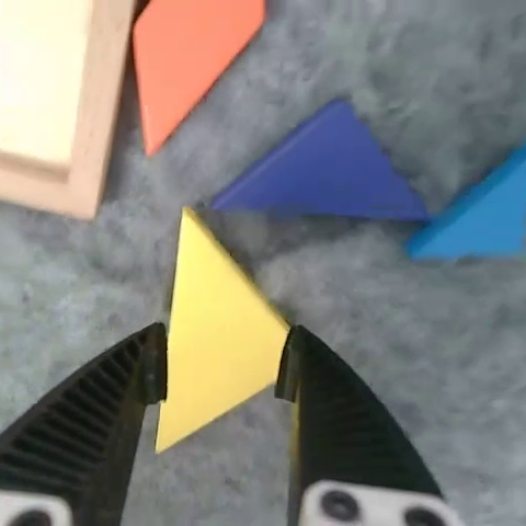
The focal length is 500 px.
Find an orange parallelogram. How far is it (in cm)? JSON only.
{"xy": [190, 56], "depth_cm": 13.5}
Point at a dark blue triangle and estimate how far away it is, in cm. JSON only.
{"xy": [327, 176], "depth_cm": 14.9}
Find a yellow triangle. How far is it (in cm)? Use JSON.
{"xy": [217, 318], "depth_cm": 16.7}
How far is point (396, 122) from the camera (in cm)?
14.8
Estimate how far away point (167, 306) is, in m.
0.175
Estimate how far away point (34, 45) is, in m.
0.137
